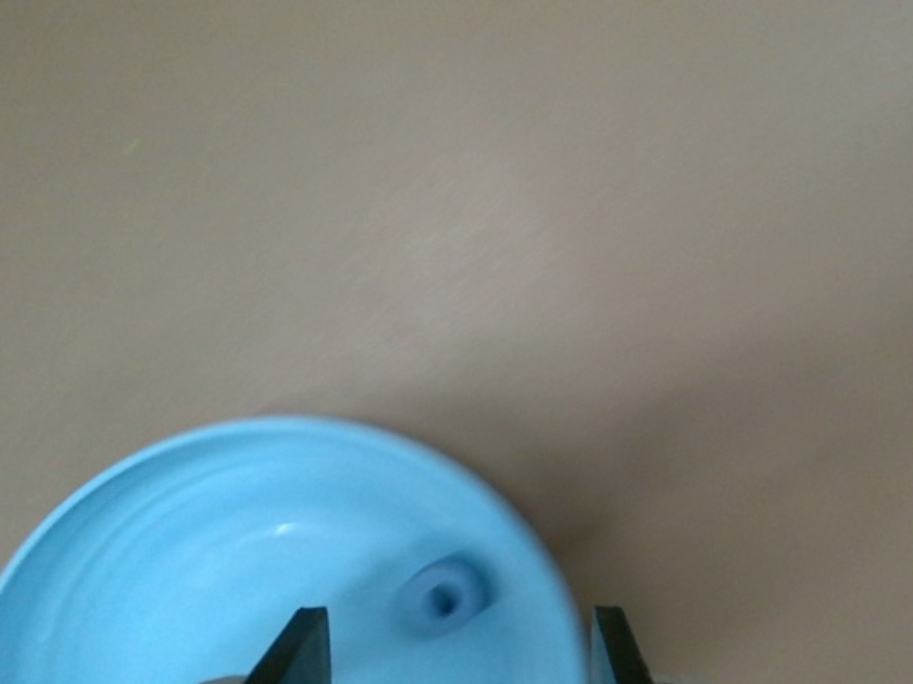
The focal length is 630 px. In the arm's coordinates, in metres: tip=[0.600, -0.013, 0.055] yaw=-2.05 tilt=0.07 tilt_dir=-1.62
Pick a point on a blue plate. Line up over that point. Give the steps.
Blue plate: pixel (172, 535)
Where the gripper would land: (460, 568)
Error right in the picture ≈ -0.097 m
Error up in the picture ≈ 0.014 m
Picture right, in the arm's axes = (cos(yaw), sin(yaw)) = (cos(-2.05), sin(-2.05)) = (-0.461, -0.887)
Picture up, in the arm's axes = (-sin(yaw), cos(yaw)) = (0.887, -0.461)
Move = error right × picture right + error up × picture up = -0.097 × (-0.461, -0.887) + 0.014 × (0.887, -0.461) = (0.057, 0.080) m
Target = tip + move = (0.600, -0.013) + (0.057, 0.080) = (0.657, 0.067) m
Length of the move = √(0.057² + 0.080²) = 0.098 m
Lined up to begin with (within 0.02 m)? 0.098 ≥ 0.02, so no
